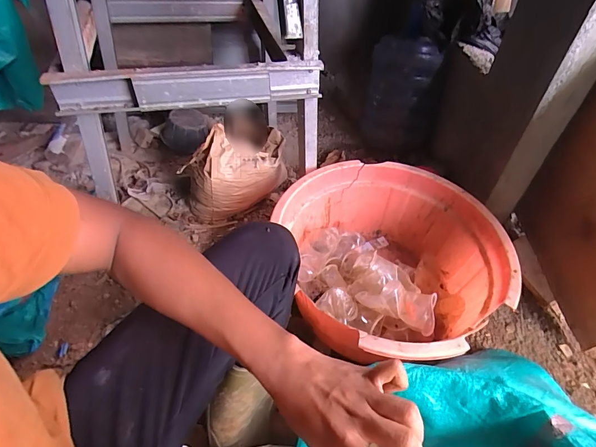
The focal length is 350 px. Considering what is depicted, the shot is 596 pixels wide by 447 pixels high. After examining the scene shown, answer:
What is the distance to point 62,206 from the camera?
0.984ft

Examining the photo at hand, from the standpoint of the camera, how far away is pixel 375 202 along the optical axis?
1.052 metres

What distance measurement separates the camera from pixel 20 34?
1.102 metres

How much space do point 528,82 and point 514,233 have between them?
0.448 m

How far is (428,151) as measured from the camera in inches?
51.49

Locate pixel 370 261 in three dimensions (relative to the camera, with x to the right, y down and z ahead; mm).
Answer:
(183, 96, 874)

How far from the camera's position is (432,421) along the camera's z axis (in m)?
0.600

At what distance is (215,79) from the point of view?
2.443ft

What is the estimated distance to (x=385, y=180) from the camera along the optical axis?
1.005 m

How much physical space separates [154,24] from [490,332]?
147.1 cm

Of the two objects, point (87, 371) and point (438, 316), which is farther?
point (438, 316)

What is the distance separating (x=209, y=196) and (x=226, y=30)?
2.309ft

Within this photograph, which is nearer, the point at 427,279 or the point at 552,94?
the point at 552,94

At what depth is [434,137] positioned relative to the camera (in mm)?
1280

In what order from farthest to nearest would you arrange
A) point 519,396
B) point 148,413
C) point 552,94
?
point 552,94
point 519,396
point 148,413

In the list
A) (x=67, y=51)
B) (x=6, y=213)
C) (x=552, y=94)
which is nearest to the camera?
(x=6, y=213)

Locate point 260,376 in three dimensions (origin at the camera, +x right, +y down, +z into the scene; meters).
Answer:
(-0.033, 0.137, 0.318)

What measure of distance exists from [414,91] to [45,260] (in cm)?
123.6

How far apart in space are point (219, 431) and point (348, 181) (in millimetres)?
682

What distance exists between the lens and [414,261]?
1008mm

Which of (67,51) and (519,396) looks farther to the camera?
(67,51)

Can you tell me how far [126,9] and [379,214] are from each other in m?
1.130

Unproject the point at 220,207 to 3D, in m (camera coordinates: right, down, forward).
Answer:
(-0.238, -0.050, 1.110)
